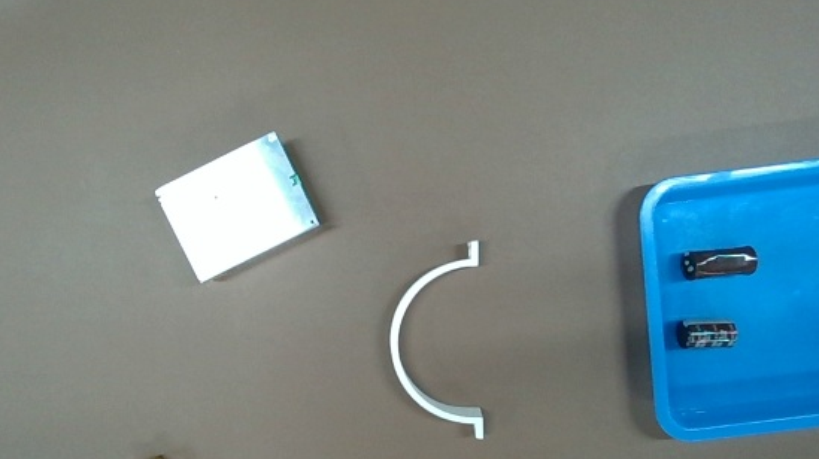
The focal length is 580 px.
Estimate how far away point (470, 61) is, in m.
0.574
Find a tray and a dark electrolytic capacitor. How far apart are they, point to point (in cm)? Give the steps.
Tray: at (782, 376), depth ~ 59.5 cm
Dark electrolytic capacitor: at (719, 263), depth ~ 55.7 cm
Offset across the image ~ 14.5 cm
Depth offset = 59.5 - 55.7 = 3.8 cm
Total distance = sqrt(offset across the image**2 + depth offset**2) = sqrt(14.5**2 + 3.8**2) = 15.0 cm
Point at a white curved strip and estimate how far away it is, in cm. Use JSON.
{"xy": [457, 413], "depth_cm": 58.5}
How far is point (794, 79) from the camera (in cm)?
57.1
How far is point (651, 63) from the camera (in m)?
0.571
